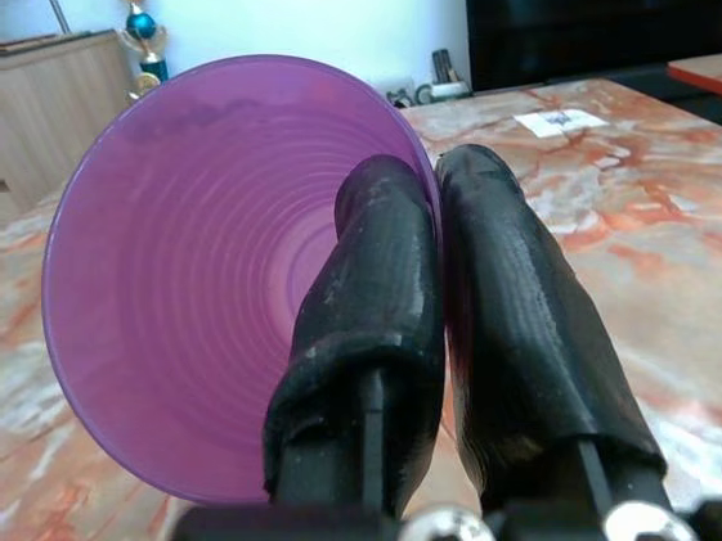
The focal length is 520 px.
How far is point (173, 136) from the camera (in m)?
0.111
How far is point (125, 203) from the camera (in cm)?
11.0
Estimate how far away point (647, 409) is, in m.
0.264
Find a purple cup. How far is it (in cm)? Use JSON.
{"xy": [193, 239], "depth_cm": 12.8}
